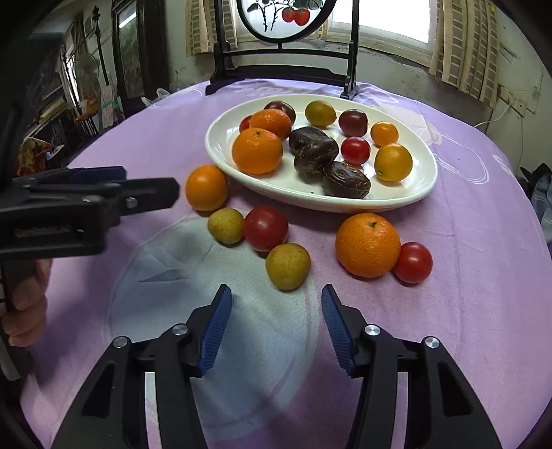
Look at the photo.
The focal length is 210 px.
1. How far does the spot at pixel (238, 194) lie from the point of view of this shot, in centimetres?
18.6 centimetres
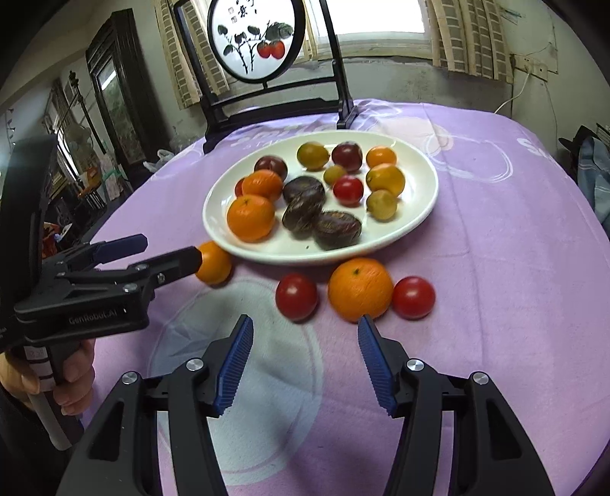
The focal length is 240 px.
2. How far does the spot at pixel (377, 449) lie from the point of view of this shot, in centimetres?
9.7 centimetres
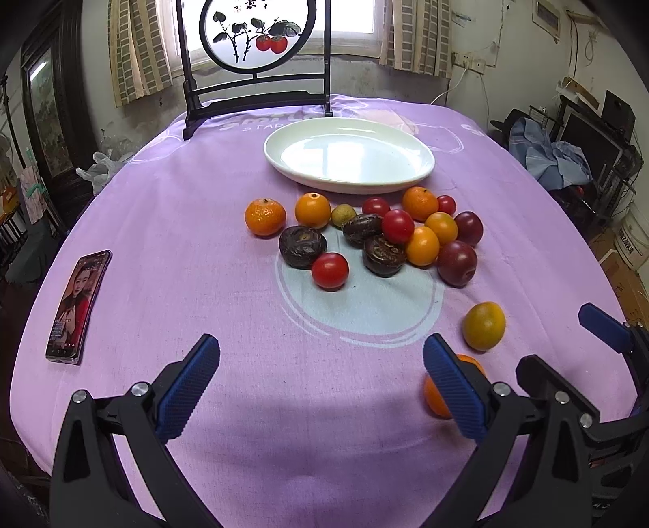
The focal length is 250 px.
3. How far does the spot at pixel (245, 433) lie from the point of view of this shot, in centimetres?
13.9 centimetres
